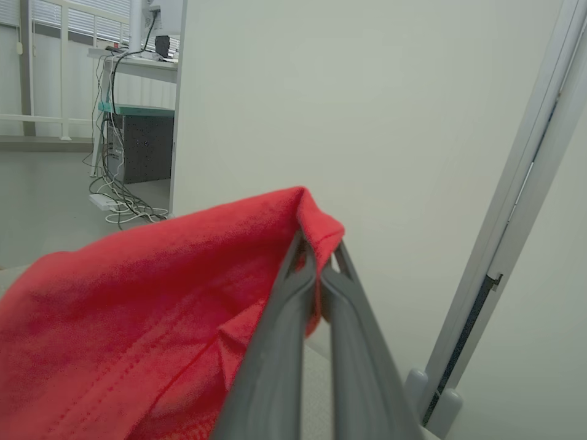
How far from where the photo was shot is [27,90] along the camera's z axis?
2200 mm

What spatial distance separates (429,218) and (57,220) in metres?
1.695

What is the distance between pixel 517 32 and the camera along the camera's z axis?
0.408m

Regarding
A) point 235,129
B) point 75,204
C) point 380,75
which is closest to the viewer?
point 380,75

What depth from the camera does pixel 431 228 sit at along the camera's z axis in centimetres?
53.8

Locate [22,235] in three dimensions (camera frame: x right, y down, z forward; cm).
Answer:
(-116.6, 6.7, 136.3)

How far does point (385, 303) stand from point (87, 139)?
2.826 metres

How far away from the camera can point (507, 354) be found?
48.1 cm

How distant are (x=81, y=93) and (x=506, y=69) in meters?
2.876

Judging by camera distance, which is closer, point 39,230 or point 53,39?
point 39,230

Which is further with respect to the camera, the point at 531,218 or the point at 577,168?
the point at 531,218

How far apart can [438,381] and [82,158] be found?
2.850m

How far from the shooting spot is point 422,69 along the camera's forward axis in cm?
50.7

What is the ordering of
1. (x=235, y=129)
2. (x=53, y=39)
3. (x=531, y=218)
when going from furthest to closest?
1. (x=53, y=39)
2. (x=235, y=129)
3. (x=531, y=218)

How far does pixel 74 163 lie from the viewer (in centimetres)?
234.7

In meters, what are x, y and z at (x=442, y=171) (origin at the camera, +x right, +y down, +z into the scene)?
(0.266, -0.087, 0.511)

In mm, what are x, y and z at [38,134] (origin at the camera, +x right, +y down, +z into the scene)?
(-1923, -649, 2373)

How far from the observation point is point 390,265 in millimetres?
603

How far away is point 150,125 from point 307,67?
171.8cm

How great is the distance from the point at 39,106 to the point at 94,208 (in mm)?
1240

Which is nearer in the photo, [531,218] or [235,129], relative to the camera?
[531,218]

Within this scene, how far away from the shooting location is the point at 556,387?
1.432ft

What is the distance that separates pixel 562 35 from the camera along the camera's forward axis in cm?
37.5
